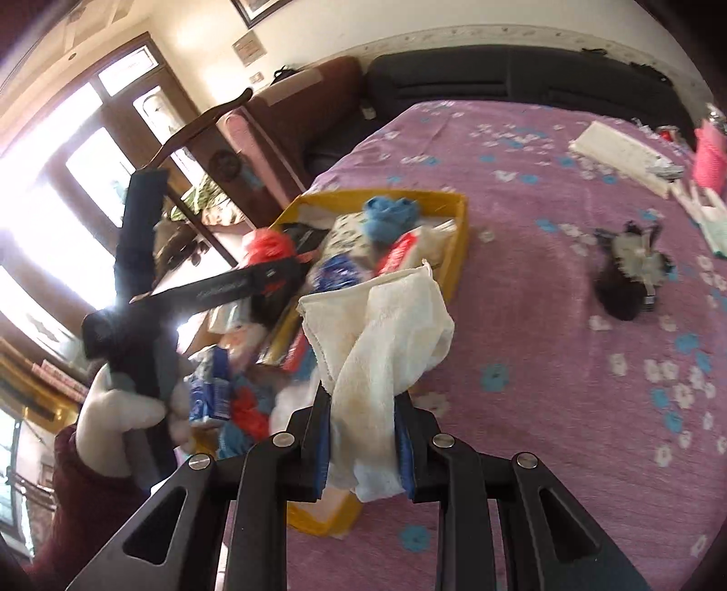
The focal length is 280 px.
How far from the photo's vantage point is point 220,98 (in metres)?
1.96

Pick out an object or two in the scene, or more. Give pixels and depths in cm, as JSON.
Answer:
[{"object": "limp white cloth", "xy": [386, 332], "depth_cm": 11.4}]

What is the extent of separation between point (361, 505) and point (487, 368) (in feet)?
0.45

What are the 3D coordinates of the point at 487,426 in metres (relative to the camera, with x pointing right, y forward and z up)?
(0.090, 0.169, -0.079)

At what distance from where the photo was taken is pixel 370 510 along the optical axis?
0.532ft

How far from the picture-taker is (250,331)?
261 mm

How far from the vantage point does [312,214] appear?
0.36 metres

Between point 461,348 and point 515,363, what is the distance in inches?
1.79

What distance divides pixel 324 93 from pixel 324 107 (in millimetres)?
96

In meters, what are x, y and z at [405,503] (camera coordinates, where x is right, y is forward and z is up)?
(0.032, 0.158, -0.131)

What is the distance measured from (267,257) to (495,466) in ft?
0.73

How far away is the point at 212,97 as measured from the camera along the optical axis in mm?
1963

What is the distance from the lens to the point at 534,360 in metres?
0.18

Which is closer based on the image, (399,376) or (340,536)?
(399,376)

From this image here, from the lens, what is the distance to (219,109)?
1.951ft

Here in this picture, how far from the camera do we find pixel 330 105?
123.6cm

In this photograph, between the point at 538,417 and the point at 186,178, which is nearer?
the point at 538,417

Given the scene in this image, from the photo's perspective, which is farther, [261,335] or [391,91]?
[391,91]
